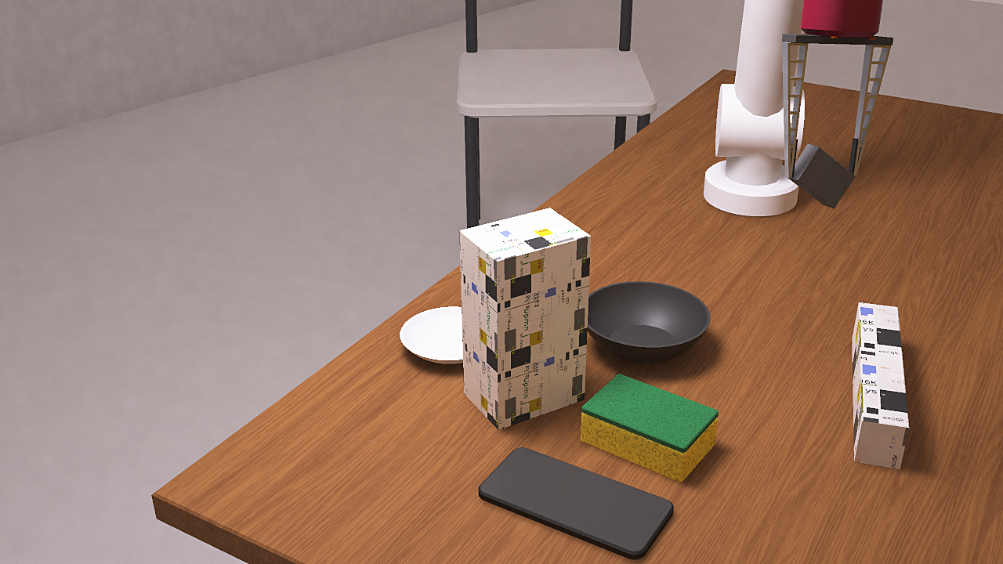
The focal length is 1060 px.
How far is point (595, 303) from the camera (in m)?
1.089
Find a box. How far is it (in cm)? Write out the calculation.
Pixel: (878, 387)
Opposite edges: (852, 386), (904, 385)
Size in the image = sqrt((904 - 852)^2 + (386 - 385)^2) = 52 px
Actual size ≈ 4.3 cm
Depth = focal length * actual size / size in the image = 1060 * 4.3 / 52 = 87.7 cm
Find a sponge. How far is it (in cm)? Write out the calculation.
Pixel: (649, 426)
Opposite edges: (587, 401), (709, 450)
Size in the image = sqrt((709 - 587)^2 + (450 - 401)^2) = 131 px
Actual size ≈ 11.1 cm
Depth = focal length * actual size / size in the image = 1060 * 11.1 / 131 = 89.8 cm
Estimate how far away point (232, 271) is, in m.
2.596
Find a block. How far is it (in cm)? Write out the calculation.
Pixel: (821, 176)
Opposite edges: (798, 158), (843, 193)
Size in the image = sqrt((843 - 798)^2 + (193 - 158)^2) = 57 px
Actual size ≈ 4.7 cm
Depth = focal length * actual size / size in the image = 1060 * 4.7 / 57 = 87.4 cm
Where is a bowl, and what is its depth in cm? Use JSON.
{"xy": [646, 320], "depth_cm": 110.1}
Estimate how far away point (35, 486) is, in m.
1.888
